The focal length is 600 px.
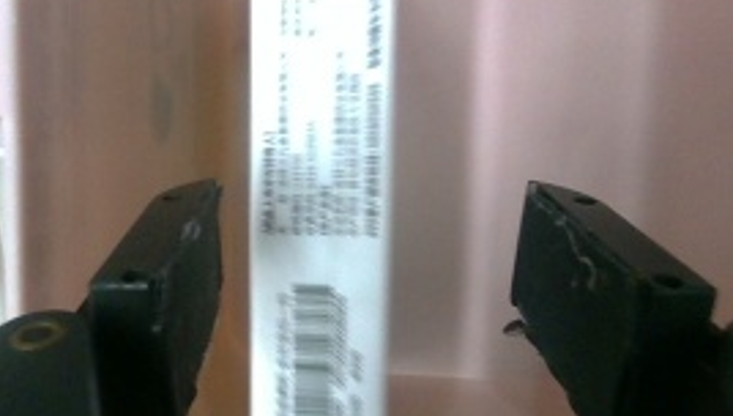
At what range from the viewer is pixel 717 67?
0.203m

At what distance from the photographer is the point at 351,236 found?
0.117 metres

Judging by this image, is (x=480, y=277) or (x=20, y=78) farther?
(x=480, y=277)

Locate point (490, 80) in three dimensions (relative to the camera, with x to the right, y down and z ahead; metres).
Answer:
(0.041, -0.043, 0.205)

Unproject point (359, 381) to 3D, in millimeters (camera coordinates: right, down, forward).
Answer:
(-2, 35, 121)

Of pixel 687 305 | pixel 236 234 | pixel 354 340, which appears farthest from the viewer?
pixel 236 234

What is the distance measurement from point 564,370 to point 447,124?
0.126 m

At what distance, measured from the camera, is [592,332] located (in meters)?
0.085

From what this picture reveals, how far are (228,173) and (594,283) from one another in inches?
5.65

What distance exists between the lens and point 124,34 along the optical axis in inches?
4.89

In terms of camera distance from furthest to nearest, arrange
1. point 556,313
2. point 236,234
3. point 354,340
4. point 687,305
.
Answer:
point 236,234 → point 354,340 → point 556,313 → point 687,305

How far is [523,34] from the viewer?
20.2 cm

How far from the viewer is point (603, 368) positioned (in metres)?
0.082

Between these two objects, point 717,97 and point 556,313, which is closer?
point 556,313

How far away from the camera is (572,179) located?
208 millimetres

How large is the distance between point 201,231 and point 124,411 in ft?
0.090

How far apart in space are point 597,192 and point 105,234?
0.160 m

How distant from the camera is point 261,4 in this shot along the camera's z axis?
110 millimetres

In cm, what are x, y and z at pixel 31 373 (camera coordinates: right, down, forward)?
(-3.5, 1.7, 5.9)

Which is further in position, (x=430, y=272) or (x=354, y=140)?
(x=430, y=272)

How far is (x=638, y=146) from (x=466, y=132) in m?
0.057

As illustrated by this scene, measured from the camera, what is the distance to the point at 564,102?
0.205m
